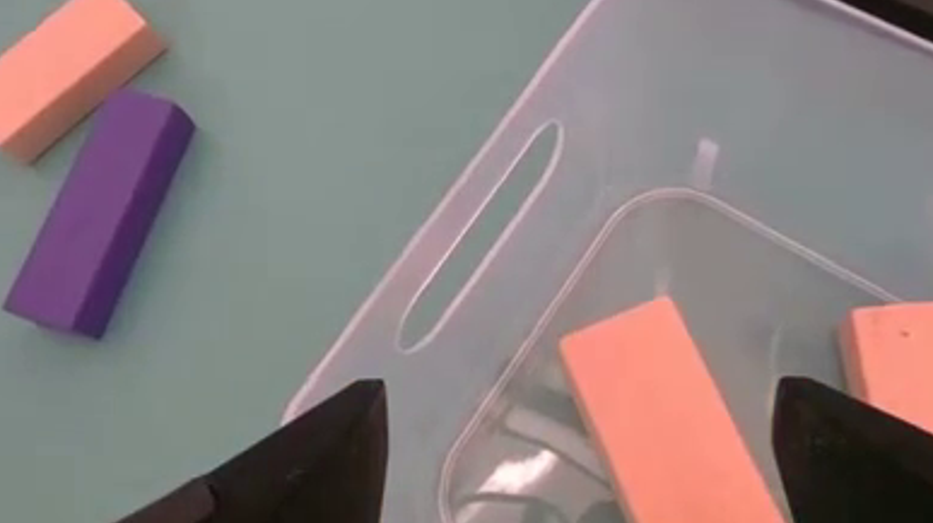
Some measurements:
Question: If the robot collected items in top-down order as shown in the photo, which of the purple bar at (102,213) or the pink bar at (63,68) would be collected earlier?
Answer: the pink bar

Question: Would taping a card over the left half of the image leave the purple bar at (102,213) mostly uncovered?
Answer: no

